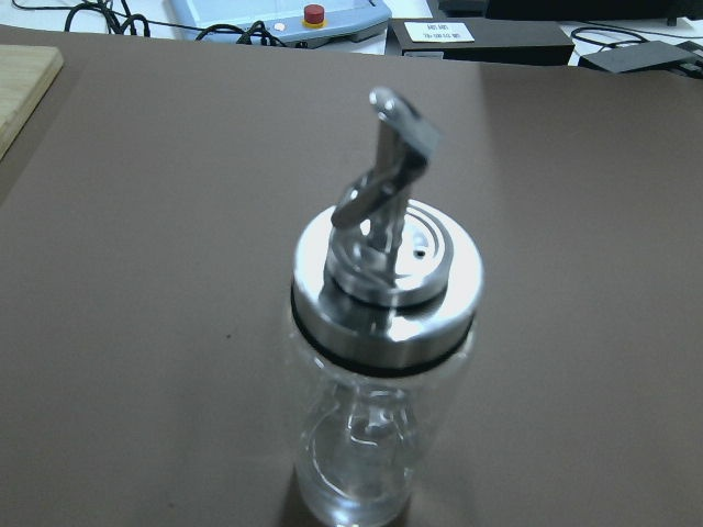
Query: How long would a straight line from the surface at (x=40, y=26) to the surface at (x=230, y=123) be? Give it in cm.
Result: ~48.9 cm
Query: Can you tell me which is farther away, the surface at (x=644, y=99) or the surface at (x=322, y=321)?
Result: The surface at (x=644, y=99)
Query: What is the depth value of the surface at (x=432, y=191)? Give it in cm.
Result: ~39.5 cm
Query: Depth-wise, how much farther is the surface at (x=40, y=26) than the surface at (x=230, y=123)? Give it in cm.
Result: ~28.1 cm
